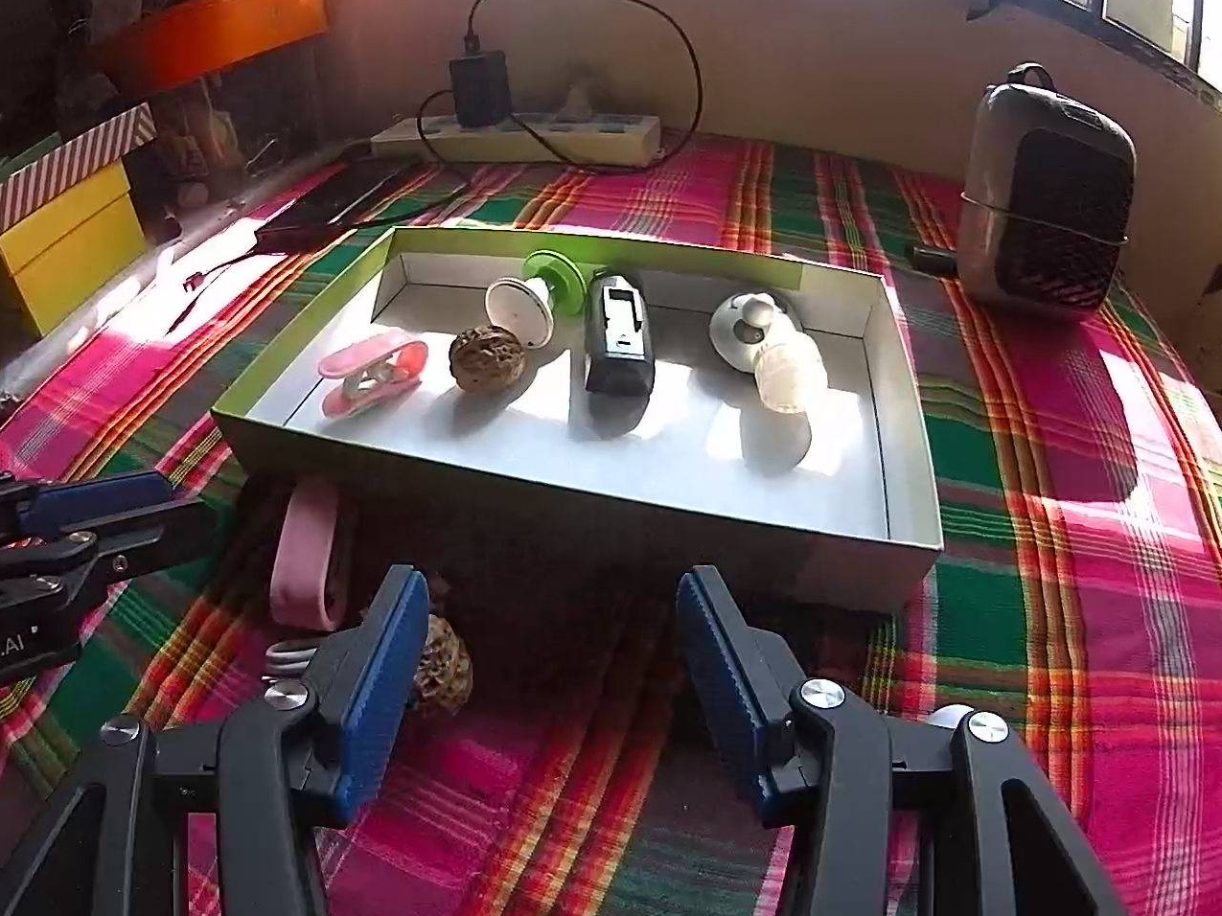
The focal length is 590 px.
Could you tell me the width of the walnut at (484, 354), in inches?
1.2 in

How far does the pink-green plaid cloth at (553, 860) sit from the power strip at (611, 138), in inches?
17.8 in

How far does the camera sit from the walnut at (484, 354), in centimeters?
22.4 cm

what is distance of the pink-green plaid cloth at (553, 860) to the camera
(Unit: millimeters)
117 mm

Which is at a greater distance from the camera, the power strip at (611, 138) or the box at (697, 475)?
the power strip

